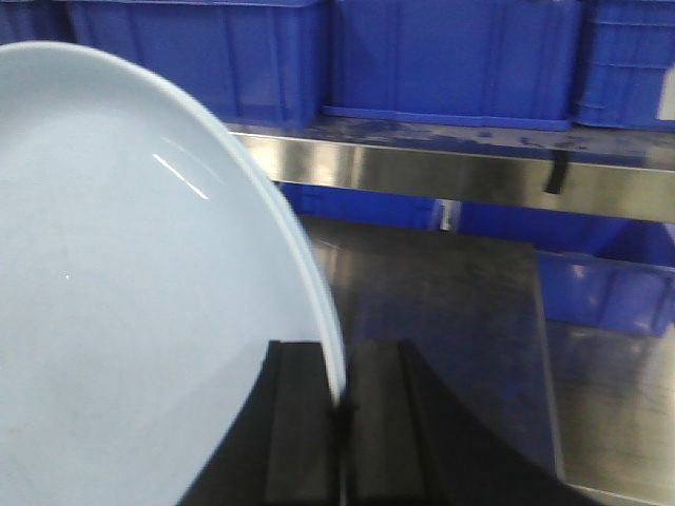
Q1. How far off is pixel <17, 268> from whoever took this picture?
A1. Around 16.6 centimeters.

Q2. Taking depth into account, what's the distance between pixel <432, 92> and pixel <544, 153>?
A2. It comes to 21.9 centimeters.

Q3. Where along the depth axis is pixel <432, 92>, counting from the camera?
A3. I'd say 74.2 centimeters.

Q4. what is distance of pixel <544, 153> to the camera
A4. It's roughly 57.8 centimeters from the lens.

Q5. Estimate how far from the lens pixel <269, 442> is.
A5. Close to 8.2 centimeters.

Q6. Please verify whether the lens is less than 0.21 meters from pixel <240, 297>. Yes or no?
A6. Yes

